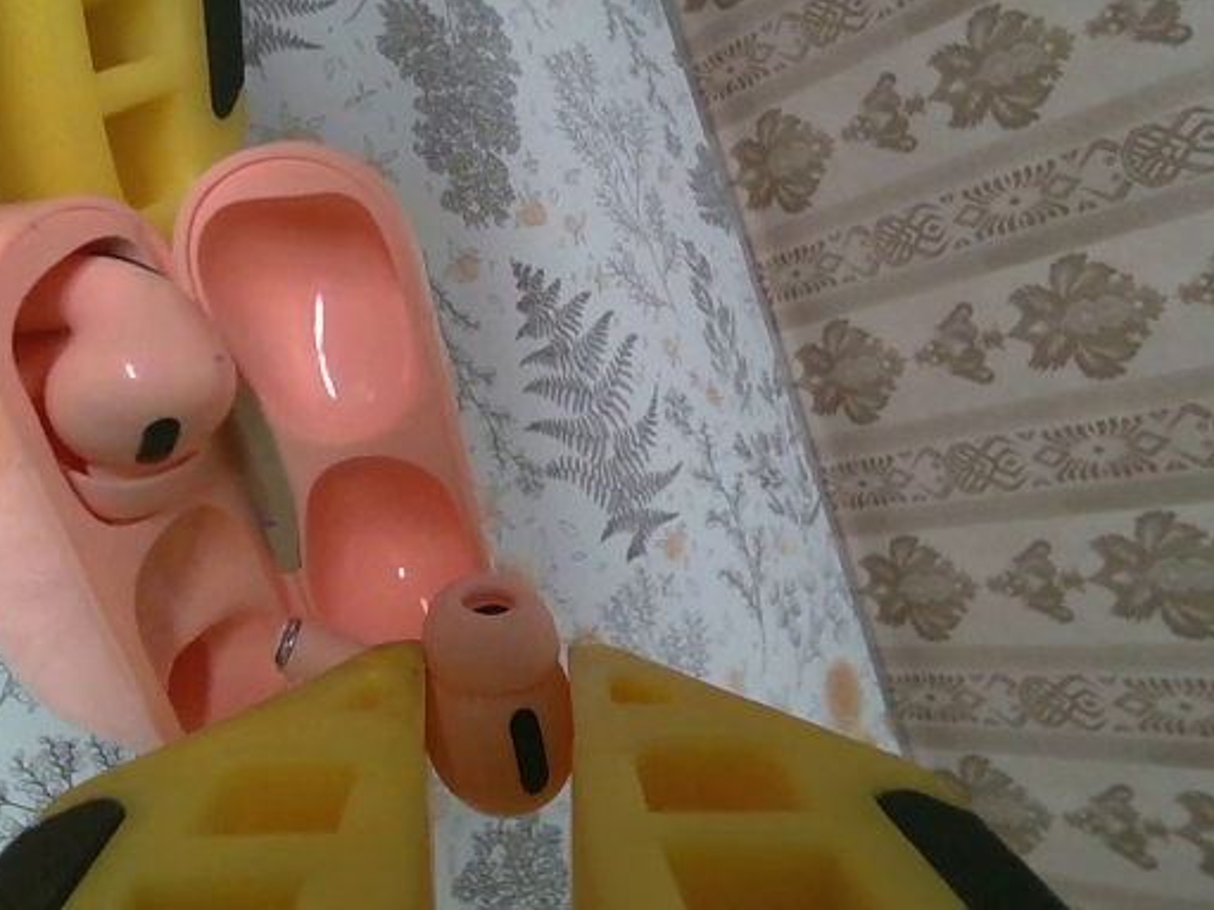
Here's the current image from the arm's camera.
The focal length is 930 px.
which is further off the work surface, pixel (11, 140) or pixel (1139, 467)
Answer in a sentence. Pixel (11, 140) is higher.
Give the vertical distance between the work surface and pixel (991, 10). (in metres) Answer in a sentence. Its height is 0.164 metres.
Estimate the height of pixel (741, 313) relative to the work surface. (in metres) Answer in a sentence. Its height is 0.000 metres.
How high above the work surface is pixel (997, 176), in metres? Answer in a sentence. Its height is 0.141 metres.
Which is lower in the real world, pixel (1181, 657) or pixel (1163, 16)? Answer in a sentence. It's pixel (1181, 657).
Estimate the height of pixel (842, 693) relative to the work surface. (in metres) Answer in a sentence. Its height is 0.000 metres.
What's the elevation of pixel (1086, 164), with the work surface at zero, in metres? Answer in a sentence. Its height is 0.183 metres.
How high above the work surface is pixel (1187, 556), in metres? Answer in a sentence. It's 0.169 metres up.
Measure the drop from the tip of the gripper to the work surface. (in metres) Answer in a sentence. The drop is 0.236 metres.
